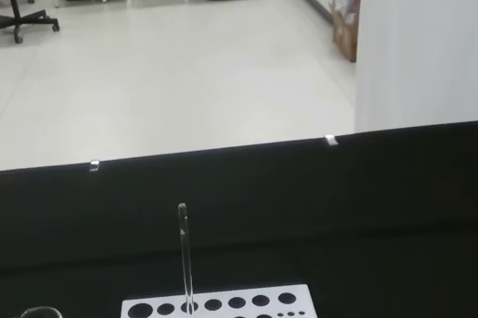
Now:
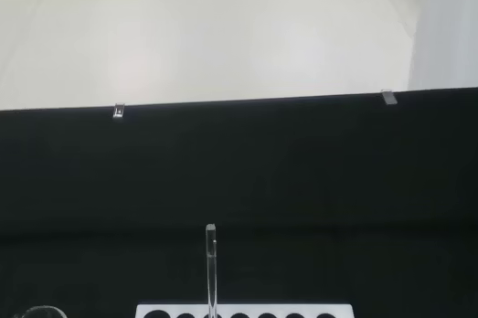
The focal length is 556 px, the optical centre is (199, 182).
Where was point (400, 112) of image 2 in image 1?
[341, 150]
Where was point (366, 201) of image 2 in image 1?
[317, 219]
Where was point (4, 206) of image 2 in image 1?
out of view
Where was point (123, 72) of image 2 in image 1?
[93, 155]
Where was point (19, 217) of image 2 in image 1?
[8, 254]
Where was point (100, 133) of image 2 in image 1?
[78, 184]
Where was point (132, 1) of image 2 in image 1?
[98, 93]
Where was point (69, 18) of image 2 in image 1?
[39, 111]
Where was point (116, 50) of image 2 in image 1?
[85, 136]
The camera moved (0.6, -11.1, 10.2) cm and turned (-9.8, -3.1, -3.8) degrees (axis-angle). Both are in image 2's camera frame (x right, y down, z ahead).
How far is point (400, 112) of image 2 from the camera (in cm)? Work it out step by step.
Same point in image 1: (341, 150)
Lens distortion: small
With the camera's turn undone = (341, 150) rotated by (9.8, 3.1, 3.8) degrees = (382, 62)
Parallax in y = 62 - 112 = -50 px
Pixels from centre = 62 - 182 = -120 px
Depth = (focal length * move down - pixels from centre * move ahead) / parallax = (556 * (-11.1) - (-120) * 10.2) / (-50) = (-6171.6 - (-1224)) / (-50) = -4947.6 / (-50) = 99.0 cm
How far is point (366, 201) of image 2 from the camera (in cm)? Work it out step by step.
Same point in image 1: (317, 219)
Lens distortion: small
With the camera's turn undone = (317, 219) rotated by (9.8, 3.1, 3.8) degrees = (350, 132)
Parallax in y = 132 - 201 = -69 px
Pixels from centre = 132 - 182 = -50 px
Depth = (focal length * move down - pixels from centre * move ahead) / parallax = (556 * (-11.1) - (-50) * 10.2) / (-69) = (-6171.6 - (-510)) / (-69) = -5661.6 / (-69) = 82.1 cm
